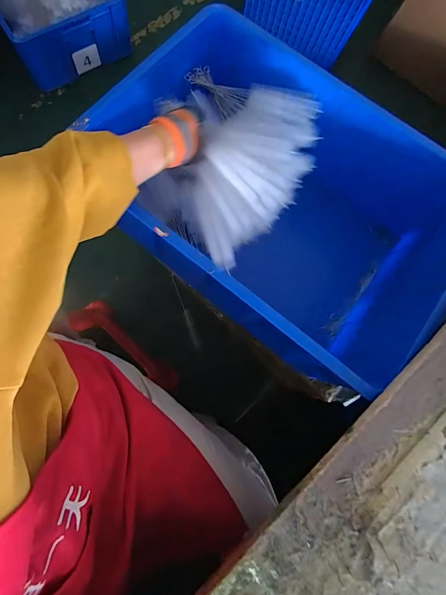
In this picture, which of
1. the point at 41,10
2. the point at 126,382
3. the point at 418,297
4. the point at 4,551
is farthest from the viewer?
the point at 41,10

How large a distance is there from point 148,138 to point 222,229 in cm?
15.8

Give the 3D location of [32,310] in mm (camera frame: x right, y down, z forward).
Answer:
(-132, 5, 218)

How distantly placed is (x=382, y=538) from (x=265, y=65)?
2.375 feet

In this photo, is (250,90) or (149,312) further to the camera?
(149,312)

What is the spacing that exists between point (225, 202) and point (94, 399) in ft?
0.967

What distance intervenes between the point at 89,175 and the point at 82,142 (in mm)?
36

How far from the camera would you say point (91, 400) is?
1.265 ft

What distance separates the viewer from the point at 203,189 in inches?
17.80

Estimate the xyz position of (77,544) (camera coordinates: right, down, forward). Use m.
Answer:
(-0.153, 0.241, 0.372)

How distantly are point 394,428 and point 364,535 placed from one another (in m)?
0.116

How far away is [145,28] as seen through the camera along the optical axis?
3.735 ft

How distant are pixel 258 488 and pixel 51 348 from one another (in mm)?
421

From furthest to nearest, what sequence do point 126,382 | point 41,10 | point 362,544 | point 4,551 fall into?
1. point 41,10
2. point 126,382
3. point 362,544
4. point 4,551

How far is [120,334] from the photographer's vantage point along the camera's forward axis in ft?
3.122

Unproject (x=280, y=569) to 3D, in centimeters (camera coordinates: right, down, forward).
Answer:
(5.5, 27.5, 40.9)

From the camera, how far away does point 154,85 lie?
52.4 centimetres

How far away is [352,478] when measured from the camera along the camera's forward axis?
0.433 m

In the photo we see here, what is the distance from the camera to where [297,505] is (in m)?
0.423

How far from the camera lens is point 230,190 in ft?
1.413

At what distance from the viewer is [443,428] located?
1.465 ft

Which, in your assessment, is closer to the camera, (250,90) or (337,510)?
(337,510)

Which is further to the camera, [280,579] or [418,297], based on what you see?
[418,297]
